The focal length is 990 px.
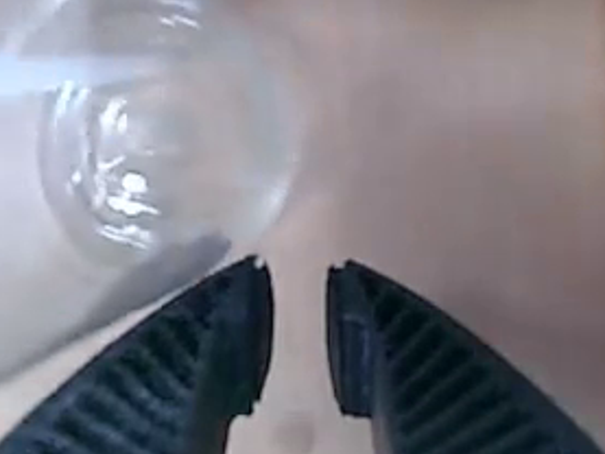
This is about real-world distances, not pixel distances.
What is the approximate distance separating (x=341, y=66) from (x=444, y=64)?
0.057 ft

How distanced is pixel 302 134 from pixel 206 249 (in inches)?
1.00

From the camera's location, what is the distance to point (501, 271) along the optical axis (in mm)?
163

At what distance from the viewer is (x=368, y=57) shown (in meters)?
0.165

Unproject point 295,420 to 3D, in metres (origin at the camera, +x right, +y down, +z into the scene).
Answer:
(-0.001, 0.031, 0.165)

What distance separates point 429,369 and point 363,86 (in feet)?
0.216

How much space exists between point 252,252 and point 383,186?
2.5cm

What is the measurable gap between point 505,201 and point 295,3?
4.9cm

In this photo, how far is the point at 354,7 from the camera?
16.6cm

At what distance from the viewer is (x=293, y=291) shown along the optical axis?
0.546ft

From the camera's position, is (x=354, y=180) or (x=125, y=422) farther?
(x=354, y=180)

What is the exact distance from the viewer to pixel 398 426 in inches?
4.15

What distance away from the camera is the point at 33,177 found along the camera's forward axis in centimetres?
16.4

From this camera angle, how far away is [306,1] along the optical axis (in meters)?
0.167

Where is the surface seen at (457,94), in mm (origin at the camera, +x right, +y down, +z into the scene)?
(26, -22, 164)

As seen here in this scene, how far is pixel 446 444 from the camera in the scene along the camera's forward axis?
0.102 meters

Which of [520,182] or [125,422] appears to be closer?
[125,422]

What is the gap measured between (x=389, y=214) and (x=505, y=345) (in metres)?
0.029

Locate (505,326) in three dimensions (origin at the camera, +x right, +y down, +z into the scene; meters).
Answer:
(0.034, 0.016, 0.164)

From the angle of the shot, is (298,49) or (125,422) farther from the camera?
(298,49)

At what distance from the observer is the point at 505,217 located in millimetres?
163
